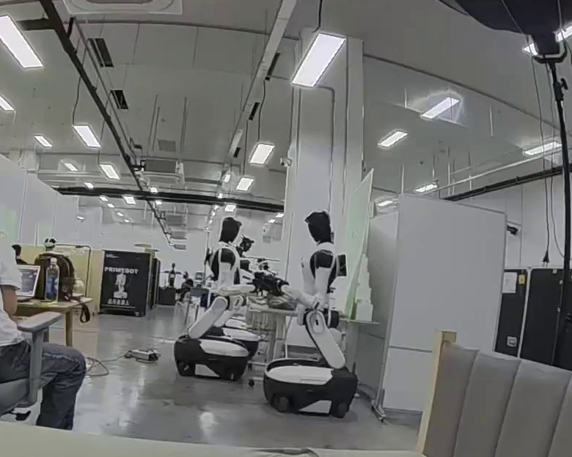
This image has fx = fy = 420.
**Question:** quick q: the point at (377,61) under 2000 cm from the cam? Write 1 for yes and 0 for no.
**Answer:** 1

**Question:** quick q: the point at (204,402) under 100 cm from the cam? Write 1 for yes and 0 for no.
**Answer:** 0

**Question:** quick q: the point at (180,259) under 370 cm from the cam? Write 1 for yes and 0 for no.
**Answer:** 0

**Question:** quick q: the point at (363,216) under 200 cm from the cam? Write 1 for yes and 0 for no.
**Answer:** 0

**Question:** quick q: the point at (474,263) under 200 cm from the cam? Write 1 for yes and 0 for no.
**Answer:** 0

**Question:** quick q: the point at (314,134) under 300 cm from the cam? Write 1 for yes and 0 for no.
**Answer:** 0

**Question:** what is distance of the point at (297,303) to the camera
**Answer:** around 311 cm

**Question:** Distance, the point at (297,303) to the point at (180,259)?
**Answer:** around 483 cm

